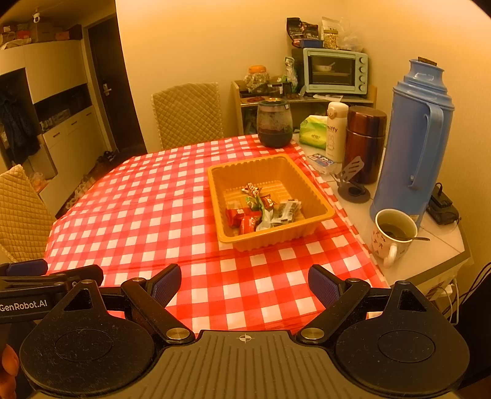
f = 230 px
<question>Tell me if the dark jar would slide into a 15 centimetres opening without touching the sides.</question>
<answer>Yep.</answer>
